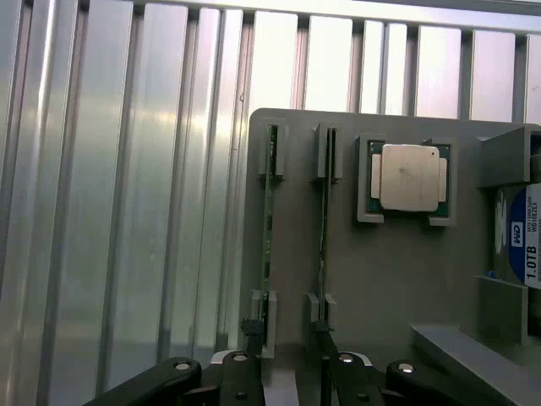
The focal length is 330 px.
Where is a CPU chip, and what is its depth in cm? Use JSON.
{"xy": [410, 176], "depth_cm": 21.3}
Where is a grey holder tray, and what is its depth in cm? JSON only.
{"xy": [389, 280], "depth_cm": 22.3}
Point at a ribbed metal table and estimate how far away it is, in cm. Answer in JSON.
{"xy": [127, 212], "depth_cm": 22.9}
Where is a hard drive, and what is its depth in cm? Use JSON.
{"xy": [516, 245], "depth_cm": 19.9}
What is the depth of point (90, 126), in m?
0.23
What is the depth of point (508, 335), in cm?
19.6
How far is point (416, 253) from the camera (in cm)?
22.4
